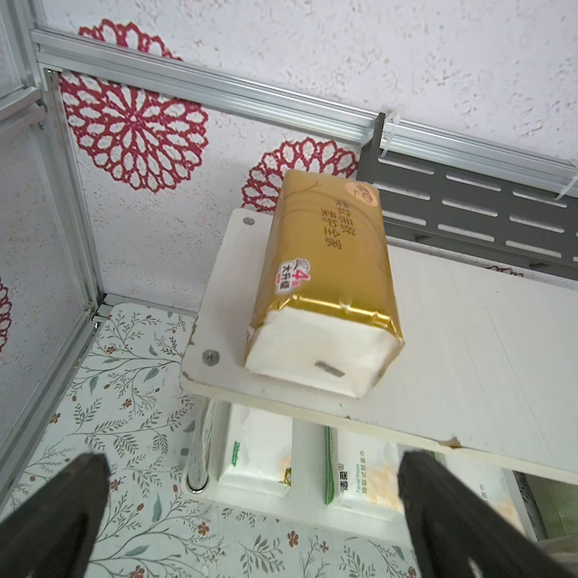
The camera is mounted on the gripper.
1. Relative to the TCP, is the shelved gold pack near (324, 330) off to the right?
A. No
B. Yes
B.
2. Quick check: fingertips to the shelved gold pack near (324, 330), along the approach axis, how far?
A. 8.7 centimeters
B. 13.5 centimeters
A.
